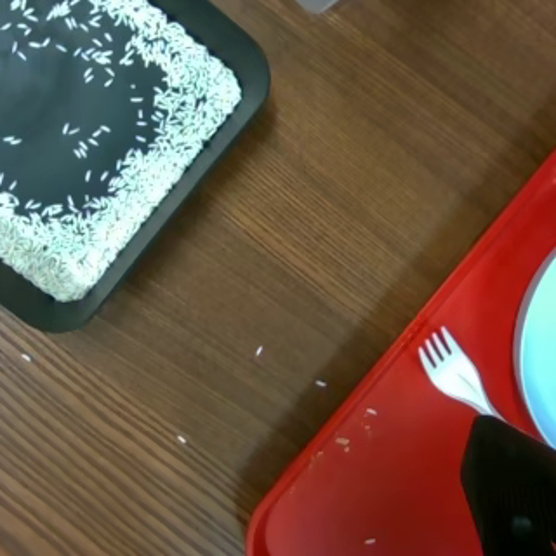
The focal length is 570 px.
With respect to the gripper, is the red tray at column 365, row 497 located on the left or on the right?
right
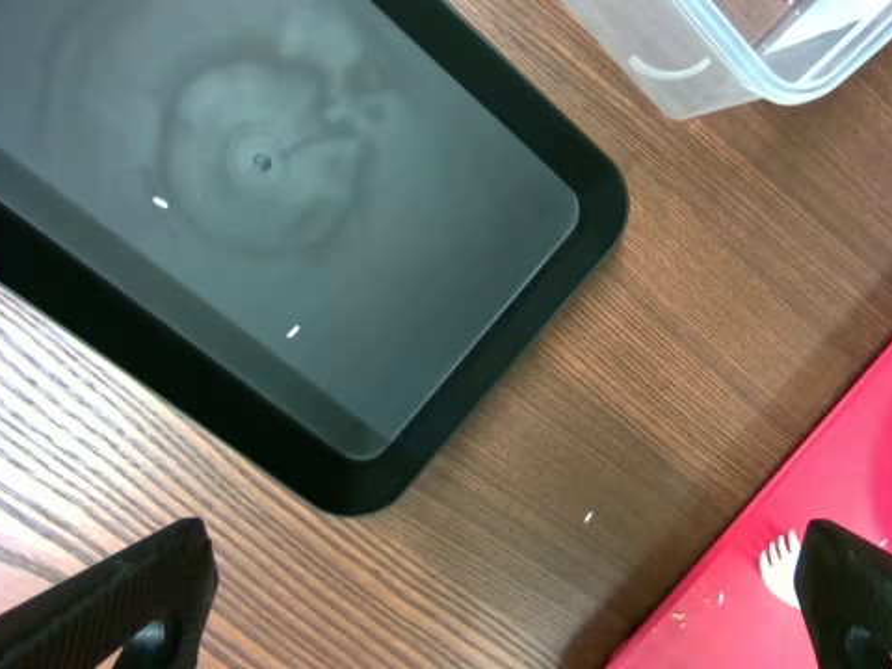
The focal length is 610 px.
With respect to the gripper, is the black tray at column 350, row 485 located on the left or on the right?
left
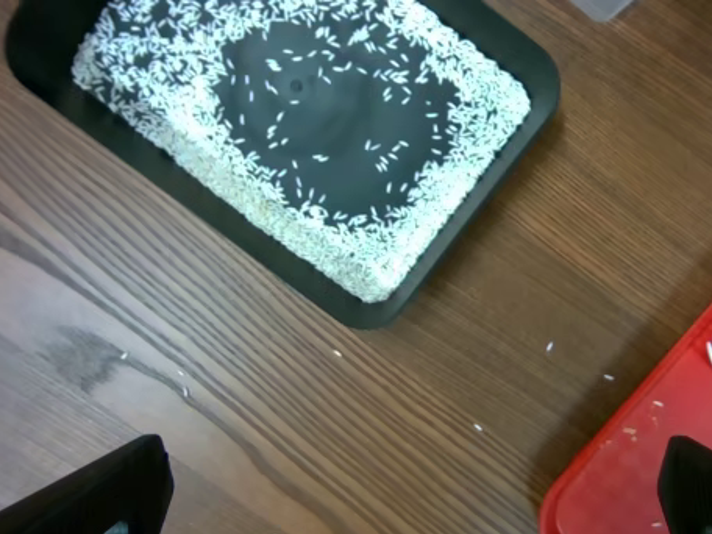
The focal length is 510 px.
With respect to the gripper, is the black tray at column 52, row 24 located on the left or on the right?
left
